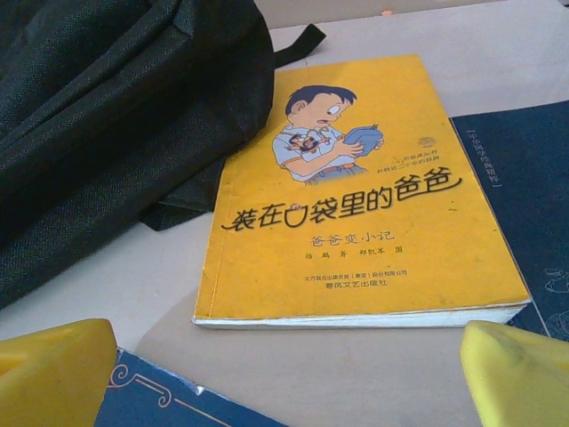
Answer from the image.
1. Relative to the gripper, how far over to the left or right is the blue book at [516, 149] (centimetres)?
13.8 centimetres to the right
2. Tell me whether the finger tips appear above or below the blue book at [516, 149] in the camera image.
Below
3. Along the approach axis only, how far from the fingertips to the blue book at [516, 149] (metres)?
Around 0.135 metres
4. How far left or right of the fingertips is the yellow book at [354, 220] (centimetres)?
3.5 centimetres to the right
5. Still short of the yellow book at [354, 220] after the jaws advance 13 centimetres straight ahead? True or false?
False
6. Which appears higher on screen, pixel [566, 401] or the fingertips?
The fingertips
